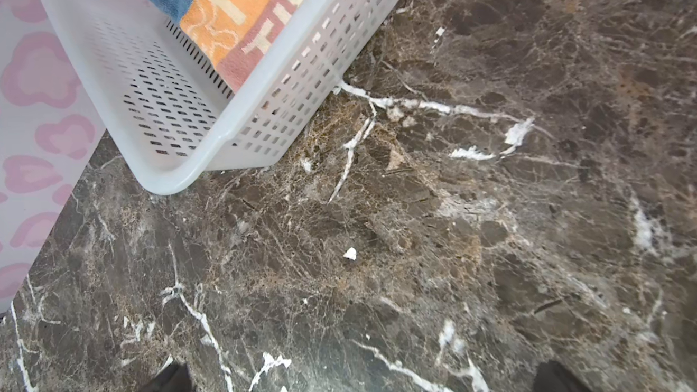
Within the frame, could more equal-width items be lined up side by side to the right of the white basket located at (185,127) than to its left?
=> Yes.
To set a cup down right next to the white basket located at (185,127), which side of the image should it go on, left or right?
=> Left.
